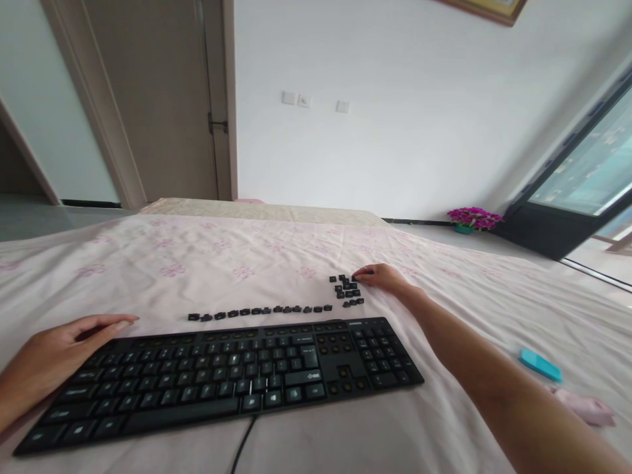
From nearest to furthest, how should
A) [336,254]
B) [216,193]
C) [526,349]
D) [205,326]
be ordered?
[205,326] < [526,349] < [336,254] < [216,193]

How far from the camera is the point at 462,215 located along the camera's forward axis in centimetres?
232.4

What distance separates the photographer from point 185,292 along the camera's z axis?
1.335ft

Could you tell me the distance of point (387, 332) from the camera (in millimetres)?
356

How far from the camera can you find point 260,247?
598mm

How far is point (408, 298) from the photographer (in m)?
0.376

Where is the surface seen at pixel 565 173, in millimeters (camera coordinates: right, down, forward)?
(2868, -970, 2343)

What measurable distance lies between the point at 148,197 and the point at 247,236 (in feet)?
6.269

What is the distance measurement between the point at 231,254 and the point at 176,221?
1.005 feet

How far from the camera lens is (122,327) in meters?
0.299

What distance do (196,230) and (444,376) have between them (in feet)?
2.392

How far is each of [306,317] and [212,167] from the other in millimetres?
1980

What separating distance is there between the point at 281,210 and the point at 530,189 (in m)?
2.781

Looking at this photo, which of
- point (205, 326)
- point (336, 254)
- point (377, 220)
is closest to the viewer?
point (205, 326)

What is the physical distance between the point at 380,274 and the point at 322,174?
147.7 centimetres

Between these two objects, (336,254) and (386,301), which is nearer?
(386,301)

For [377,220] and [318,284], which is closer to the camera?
[318,284]

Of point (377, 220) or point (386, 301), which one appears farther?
point (377, 220)

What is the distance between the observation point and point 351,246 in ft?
2.242

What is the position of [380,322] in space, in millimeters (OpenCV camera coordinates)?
(117, 204, 376)

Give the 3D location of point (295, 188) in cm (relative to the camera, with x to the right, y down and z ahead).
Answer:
(-17.3, -55.4, 175.9)

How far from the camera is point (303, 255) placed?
0.587 meters

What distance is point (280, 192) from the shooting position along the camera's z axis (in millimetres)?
1752
